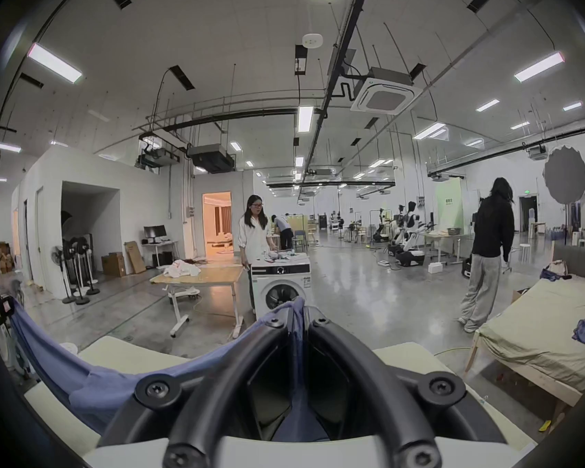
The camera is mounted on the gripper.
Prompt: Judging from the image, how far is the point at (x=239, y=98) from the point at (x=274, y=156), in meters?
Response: 3.91m

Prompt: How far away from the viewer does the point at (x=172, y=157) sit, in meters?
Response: 5.26m

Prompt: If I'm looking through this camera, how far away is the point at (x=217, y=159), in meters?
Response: 5.52m

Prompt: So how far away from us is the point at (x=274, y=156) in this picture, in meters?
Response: 8.90m

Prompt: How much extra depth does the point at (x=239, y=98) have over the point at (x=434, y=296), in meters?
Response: 2.70m

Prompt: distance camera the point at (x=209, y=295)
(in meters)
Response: 3.28m

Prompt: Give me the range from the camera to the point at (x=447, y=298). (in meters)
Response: 2.25m

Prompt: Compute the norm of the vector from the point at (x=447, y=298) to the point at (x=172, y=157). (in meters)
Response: 7.74m

